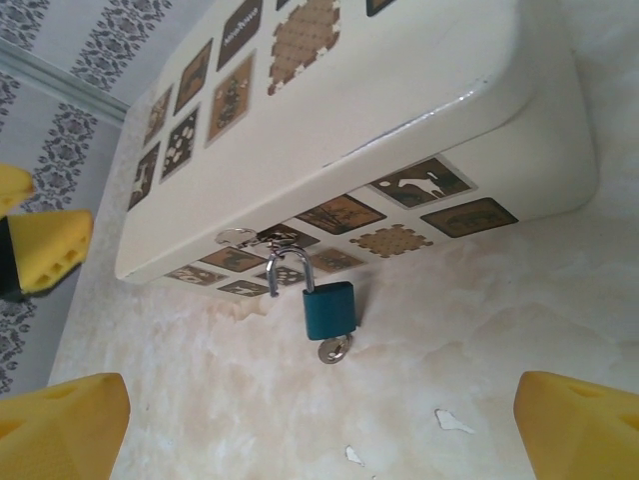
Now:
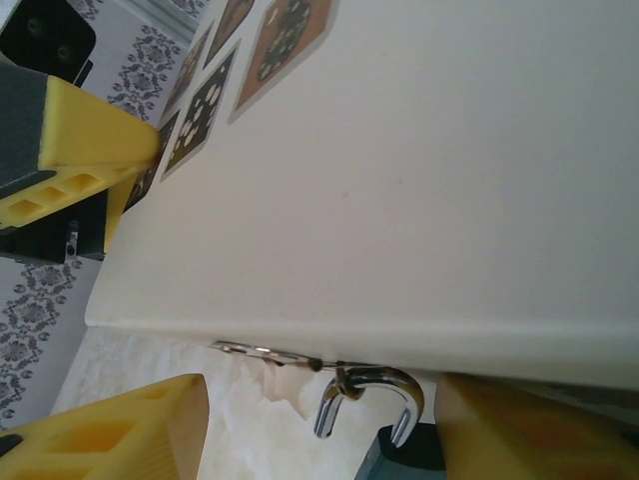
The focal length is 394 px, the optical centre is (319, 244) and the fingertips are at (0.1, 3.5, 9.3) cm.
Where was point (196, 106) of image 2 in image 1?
[175, 139]
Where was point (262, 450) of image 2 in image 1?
[242, 349]
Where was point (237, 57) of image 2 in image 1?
[200, 112]
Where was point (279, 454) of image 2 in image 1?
[253, 343]
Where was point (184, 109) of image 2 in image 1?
[164, 141]
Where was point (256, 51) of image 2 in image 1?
[213, 111]
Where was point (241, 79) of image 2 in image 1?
[207, 125]
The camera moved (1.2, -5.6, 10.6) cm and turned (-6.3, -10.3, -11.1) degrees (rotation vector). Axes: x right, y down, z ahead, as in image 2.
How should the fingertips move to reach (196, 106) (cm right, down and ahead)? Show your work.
In image 1: (175, 139)
Lens distortion: small
With the camera's turn undone = (175, 139) rotated by (6.3, 10.3, 11.1) degrees = (273, 78)
Parallax in x = 273 - 196 = 77 px
Pixels from centre = 273 - 319 = -46 px
Depth = (focal length * move right - pixels from centre * move ahead) / parallax = (394 * 1.2 - (-46) * 10.6) / 77 = (472.8 - (-487.6)) / 77 = 960.4 / 77 = 12.5 cm
Right of the camera = (x - centre x) * depth / focal length = (196 - 319) * 12.5 / 394 = -3.9 cm
Down from the camera = (y - centre y) * depth / focal length = (106 - 244) * 12.5 / 394 = -4.4 cm
From the fingertips = (right, down, depth) - fingertips = (-3.9, -4.4, 12.5) - (0.1, 3.5, 9.3) = (-4.0, -7.9, 3.2) cm
Is that point where the fingertips would close? no
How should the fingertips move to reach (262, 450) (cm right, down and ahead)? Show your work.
In image 1: (242, 349)
Lens distortion: small
With the camera's turn undone = (242, 349) rotated by (6.3, 10.3, 11.1) degrees = (300, 293)
Parallax in y = 293 - 450 = -157 px
Pixels from centre = 293 - 244 = 49 px
Depth = (focal length * move down - pixels from centre * move ahead) / parallax = (394 * (-5.6) - 49 * 10.6) / (-157) = (-2206.4 - 519.4) / (-157) = -2725.8 / (-157) = 17.4 cm
Right of the camera = (x - centre x) * depth / focal length = (262 - 319) * 17.4 / 394 = -2.5 cm
Down from the camera = (y - centre y) * depth / focal length = (450 - 244) * 17.4 / 394 = 9.1 cm
From the fingertips = (right, down, depth) - fingertips = (-2.5, 9.1, 17.4) - (0.1, 3.5, 9.3) = (-2.6, 5.6, 8.1) cm
Is that point where the fingertips would close? no
